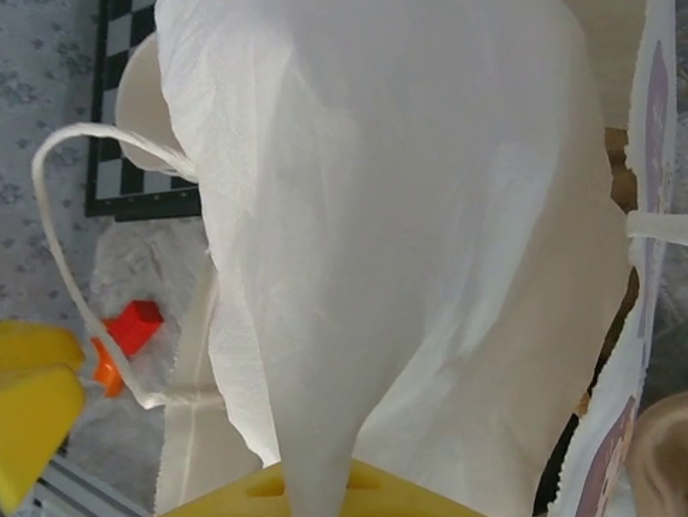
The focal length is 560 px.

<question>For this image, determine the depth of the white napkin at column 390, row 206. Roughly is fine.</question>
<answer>0.10 meters.</answer>
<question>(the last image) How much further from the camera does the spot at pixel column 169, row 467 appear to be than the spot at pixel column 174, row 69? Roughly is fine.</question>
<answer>0.06 meters.</answer>
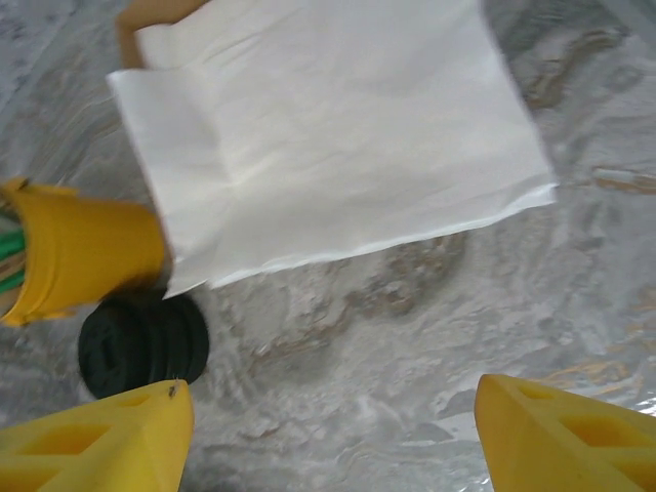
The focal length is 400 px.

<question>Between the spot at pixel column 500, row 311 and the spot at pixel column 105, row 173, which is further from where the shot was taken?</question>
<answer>The spot at pixel column 105, row 173.</answer>
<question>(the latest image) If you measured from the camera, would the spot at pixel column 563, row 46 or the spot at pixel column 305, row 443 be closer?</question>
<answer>The spot at pixel column 563, row 46.</answer>
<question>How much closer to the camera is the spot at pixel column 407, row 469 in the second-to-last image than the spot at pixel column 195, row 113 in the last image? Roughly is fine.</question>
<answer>0.19 meters.</answer>
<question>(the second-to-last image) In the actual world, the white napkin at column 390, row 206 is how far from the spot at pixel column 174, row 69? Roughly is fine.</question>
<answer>0.06 meters.</answer>
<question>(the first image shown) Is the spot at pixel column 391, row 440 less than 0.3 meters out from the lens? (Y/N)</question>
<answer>Y.</answer>
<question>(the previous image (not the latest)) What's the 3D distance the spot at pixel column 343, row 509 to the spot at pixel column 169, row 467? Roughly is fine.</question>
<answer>0.13 meters.</answer>
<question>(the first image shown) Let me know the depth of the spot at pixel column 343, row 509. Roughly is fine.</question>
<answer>0.07 meters.</answer>
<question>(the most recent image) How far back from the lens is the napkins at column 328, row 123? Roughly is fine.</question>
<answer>0.27 meters.</answer>
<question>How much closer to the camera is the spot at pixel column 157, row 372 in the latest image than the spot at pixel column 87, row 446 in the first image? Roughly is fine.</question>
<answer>0.33 meters.</answer>
